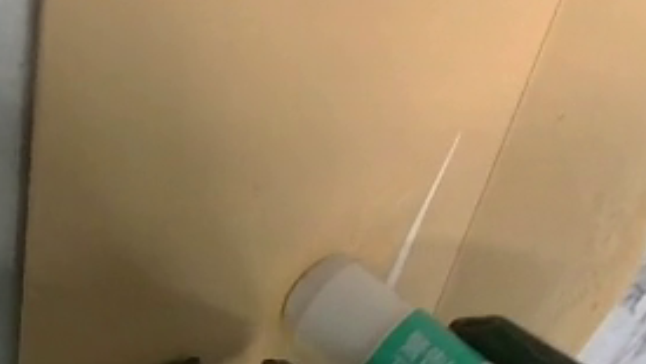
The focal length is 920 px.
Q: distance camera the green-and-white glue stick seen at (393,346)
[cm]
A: 15.1 centimetres.
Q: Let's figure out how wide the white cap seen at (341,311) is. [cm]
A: 1.7 centimetres.
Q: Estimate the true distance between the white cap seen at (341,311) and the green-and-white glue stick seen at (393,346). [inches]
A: 0.4 inches.
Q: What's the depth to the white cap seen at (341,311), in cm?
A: 15.5 centimetres.
